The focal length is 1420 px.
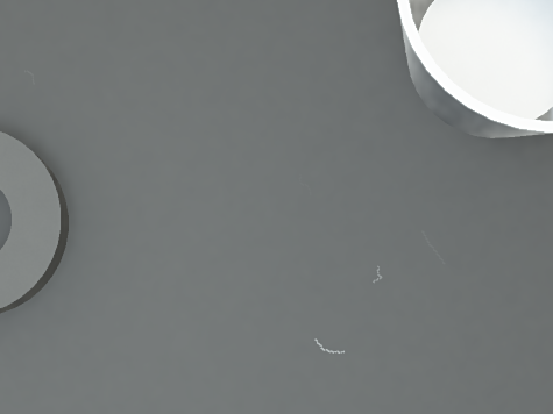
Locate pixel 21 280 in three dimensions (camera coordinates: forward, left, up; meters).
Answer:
(0.485, 0.088, -0.026)

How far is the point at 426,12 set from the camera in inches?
20.10

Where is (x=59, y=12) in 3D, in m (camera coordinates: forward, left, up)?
(0.514, 0.079, 0.071)

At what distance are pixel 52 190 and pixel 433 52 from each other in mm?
144

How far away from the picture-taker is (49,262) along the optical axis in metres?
0.486

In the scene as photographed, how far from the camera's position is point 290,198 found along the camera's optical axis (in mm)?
508

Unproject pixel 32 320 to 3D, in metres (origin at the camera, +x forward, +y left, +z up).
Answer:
(0.503, 0.087, -0.041)

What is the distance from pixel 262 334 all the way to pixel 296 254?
0.031m

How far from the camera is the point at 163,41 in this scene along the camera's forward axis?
51.3 centimetres

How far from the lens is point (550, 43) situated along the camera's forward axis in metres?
0.510

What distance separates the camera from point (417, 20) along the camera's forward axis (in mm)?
494

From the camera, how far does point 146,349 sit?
0.502 metres

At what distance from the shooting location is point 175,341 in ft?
1.649

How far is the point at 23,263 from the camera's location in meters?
0.486
